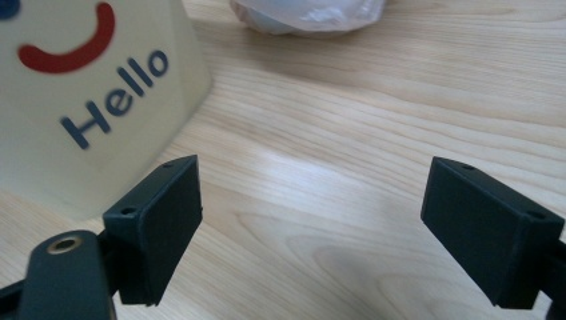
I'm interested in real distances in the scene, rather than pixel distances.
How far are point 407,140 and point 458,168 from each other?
0.083 meters

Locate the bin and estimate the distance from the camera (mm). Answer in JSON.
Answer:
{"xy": [307, 14], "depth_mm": 201}

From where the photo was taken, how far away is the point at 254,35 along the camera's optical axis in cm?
25.6

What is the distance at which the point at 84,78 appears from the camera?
0.138m

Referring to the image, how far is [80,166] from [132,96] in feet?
0.152

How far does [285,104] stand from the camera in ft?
0.657

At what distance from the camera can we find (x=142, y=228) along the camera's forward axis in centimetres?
6.4

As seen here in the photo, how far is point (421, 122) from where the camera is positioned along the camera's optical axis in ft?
0.565

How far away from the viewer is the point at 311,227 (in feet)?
0.484

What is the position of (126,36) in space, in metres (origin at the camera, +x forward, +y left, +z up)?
(0.151, 0.082, 0.065)

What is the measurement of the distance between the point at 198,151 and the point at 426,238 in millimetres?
141

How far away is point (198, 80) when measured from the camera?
0.678 ft

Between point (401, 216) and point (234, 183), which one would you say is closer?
point (401, 216)

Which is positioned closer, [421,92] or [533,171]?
[533,171]

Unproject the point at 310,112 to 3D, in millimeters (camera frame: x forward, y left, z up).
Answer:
(192, -19, 32)

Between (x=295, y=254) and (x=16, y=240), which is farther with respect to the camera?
(x=16, y=240)

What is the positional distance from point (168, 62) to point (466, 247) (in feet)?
0.584

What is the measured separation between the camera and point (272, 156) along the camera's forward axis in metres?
0.177
